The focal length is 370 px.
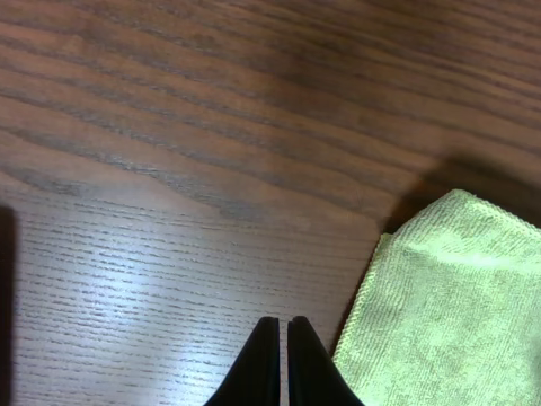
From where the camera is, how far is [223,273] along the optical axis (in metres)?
0.183

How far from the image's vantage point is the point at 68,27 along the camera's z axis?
15.6 cm

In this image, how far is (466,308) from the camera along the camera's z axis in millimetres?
198

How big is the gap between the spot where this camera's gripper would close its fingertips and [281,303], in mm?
96

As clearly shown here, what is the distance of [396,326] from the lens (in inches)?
7.70

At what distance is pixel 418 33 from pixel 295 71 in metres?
0.060

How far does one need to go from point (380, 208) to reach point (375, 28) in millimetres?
84

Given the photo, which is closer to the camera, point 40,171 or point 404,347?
point 40,171

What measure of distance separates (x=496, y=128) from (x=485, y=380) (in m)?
0.145

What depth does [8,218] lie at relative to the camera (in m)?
0.170

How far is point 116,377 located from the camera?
190 mm

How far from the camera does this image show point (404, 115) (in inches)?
6.87

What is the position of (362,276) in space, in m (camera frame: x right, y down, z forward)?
(0.048, 0.038, 0.190)

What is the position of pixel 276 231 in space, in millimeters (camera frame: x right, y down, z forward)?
(3, 14, 181)

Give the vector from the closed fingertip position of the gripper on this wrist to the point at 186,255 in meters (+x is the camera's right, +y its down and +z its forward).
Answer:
(-0.042, -0.008, 0.085)

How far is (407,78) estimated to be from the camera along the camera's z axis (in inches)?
6.73

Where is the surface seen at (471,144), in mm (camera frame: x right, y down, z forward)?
(101, -29, 180)

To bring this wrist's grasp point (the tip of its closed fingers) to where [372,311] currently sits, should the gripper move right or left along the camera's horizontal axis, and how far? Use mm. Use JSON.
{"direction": "right", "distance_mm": 53}

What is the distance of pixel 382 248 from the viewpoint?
187 mm

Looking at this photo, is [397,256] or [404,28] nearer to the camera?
[404,28]

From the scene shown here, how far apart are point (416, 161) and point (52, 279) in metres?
0.186

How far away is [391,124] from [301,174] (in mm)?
50

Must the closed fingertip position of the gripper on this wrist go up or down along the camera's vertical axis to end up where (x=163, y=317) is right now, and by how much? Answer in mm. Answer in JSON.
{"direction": "down", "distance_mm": 24}

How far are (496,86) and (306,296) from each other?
0.140 m
